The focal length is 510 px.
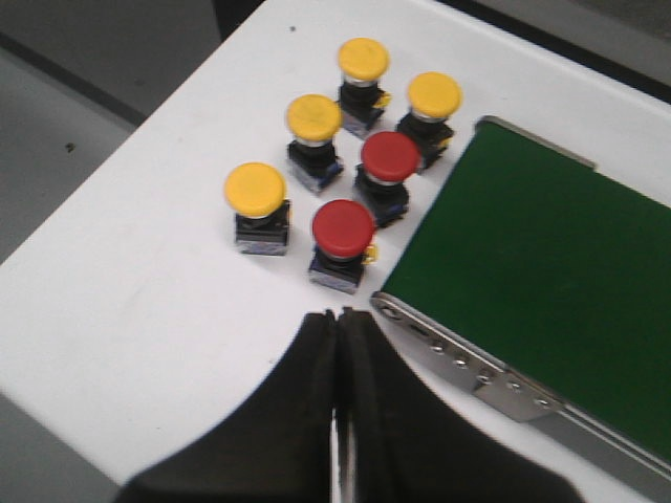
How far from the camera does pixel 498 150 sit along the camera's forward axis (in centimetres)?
34.4

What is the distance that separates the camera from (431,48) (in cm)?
47.7

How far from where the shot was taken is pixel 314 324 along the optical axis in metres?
0.11

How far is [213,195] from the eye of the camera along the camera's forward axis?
39.9cm

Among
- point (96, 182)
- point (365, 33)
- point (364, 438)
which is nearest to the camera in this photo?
point (364, 438)

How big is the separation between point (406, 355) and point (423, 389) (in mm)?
275

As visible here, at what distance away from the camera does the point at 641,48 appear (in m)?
0.44

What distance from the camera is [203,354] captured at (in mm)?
344

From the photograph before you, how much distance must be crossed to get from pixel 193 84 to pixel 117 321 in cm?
21.1

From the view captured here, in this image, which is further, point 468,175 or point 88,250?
point 88,250

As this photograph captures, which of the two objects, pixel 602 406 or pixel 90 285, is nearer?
pixel 602 406

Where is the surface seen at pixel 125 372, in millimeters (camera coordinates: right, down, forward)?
(-137, 94, 337)

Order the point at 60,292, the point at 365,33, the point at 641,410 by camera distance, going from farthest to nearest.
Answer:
the point at 365,33 > the point at 60,292 > the point at 641,410

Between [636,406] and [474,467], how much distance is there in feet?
0.87

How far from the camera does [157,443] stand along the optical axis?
31.9cm

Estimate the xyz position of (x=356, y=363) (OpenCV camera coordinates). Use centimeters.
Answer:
(0.4, 2.4, 9.3)

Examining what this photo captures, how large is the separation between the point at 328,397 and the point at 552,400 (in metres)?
0.23

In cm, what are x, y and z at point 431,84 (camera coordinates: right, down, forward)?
(6.6, -10.0, 36.0)

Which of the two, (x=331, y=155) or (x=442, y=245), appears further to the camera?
(x=331, y=155)

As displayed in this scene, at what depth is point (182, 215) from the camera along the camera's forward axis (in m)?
0.39

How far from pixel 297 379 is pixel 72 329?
0.31 metres

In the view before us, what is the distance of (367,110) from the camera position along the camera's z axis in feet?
1.32

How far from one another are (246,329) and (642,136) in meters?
0.36
